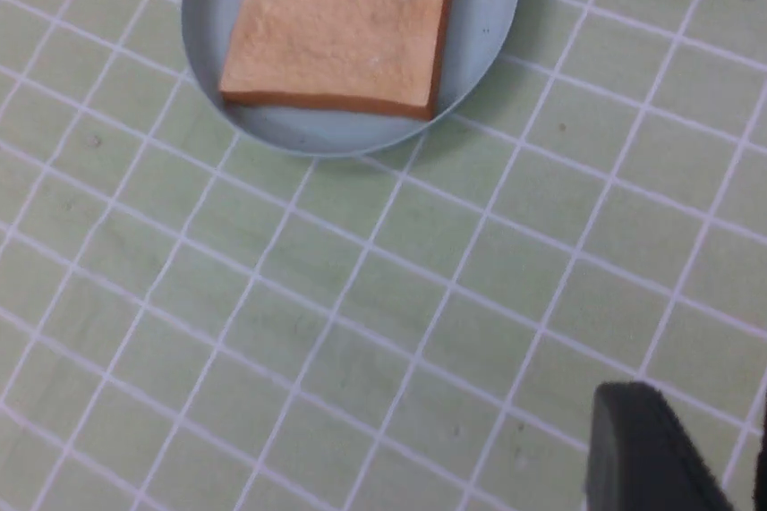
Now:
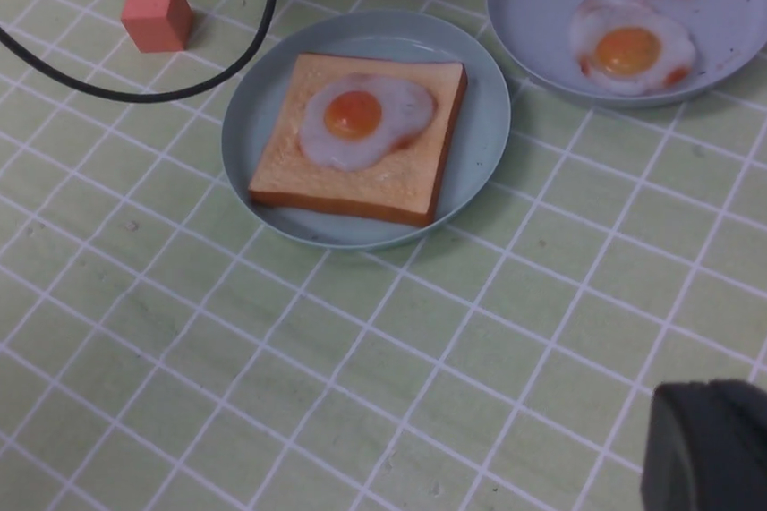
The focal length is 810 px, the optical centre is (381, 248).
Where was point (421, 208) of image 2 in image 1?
[421, 99]
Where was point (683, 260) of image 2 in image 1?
[728, 136]
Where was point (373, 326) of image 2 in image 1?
[375, 244]
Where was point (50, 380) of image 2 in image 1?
[31, 332]
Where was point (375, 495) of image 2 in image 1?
[392, 441]
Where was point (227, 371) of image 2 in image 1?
[220, 307]
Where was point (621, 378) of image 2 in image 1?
[657, 287]
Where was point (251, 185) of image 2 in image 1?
[222, 85]
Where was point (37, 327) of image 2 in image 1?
[9, 269]
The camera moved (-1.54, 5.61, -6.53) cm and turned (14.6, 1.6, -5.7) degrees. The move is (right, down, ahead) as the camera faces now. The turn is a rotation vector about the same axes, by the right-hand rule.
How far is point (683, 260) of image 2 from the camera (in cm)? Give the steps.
Match in image 1: (728, 136)
Lens distortion: small
Without the rotation = (728, 136) rotated by (-14.6, -1.6, 5.7) degrees = (701, 377)
Disparity in y = 377 − 260 = 117 px
Pixels from centre = 377 − 248 = 129 px
Depth = (focal length × move down − pixels from centre × move ahead) ÷ disparity = (810 × 5.61 − 129 × (-6.53)) ÷ 117 = (4544.1 − (-842.37)) ÷ 117 = 5386.47 ÷ 117 = 46.0 cm
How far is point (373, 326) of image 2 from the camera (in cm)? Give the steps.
Match in image 1: (375, 244)
Lens distortion: small
Without the rotation = (375, 244) rotated by (-14.6, -1.6, 5.7) degrees = (342, 453)
Disparity in y = 453 − 326 = 127 px
Pixels from centre = 453 − 248 = 205 px
Depth = (focal length × move down − pixels from centre × move ahead) ÷ disparity = (810 × 5.61 − 205 × (-6.53)) ÷ 127 = (4544.1 − (-1338.65)) ÷ 127 = 5882.75 ÷ 127 = 46.3 cm
